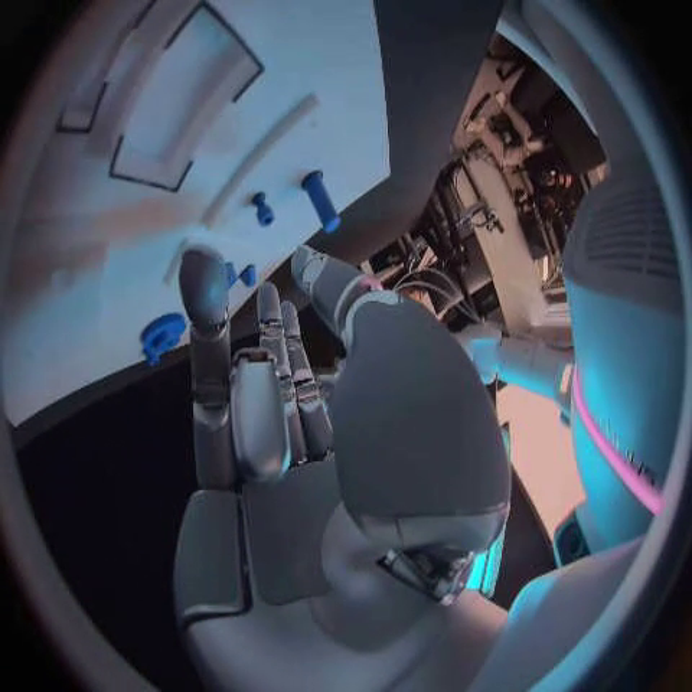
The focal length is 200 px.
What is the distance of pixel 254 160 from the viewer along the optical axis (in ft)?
0.332

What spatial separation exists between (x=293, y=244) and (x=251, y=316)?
0.234m

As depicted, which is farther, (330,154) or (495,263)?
(495,263)

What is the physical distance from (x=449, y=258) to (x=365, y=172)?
0.463m

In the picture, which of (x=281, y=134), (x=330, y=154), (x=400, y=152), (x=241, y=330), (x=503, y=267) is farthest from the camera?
(x=503, y=267)

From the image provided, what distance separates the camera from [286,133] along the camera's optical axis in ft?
0.313

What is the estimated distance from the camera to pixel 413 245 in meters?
1.203

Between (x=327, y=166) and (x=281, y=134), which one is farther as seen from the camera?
(x=327, y=166)

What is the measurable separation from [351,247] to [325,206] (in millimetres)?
297

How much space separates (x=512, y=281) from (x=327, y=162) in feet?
9.907

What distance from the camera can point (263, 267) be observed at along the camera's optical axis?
254mm

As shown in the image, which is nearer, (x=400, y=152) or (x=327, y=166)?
(x=327, y=166)

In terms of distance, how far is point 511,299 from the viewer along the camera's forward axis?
205.3 centimetres

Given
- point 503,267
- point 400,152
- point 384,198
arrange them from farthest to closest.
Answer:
point 503,267 → point 384,198 → point 400,152

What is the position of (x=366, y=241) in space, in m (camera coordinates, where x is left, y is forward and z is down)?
(-0.062, 0.455, -0.203)

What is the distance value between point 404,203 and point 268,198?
31.7cm

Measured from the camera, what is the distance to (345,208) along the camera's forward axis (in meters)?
0.250

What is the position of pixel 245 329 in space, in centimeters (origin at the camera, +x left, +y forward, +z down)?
(25.4, 47.7, -3.1)

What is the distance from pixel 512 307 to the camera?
6.767 ft

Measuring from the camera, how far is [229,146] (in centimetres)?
8.2

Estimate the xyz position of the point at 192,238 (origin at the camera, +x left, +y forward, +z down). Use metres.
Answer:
(0.122, 0.123, -0.069)

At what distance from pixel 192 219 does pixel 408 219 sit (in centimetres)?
51.9

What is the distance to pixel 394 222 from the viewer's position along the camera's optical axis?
437 millimetres
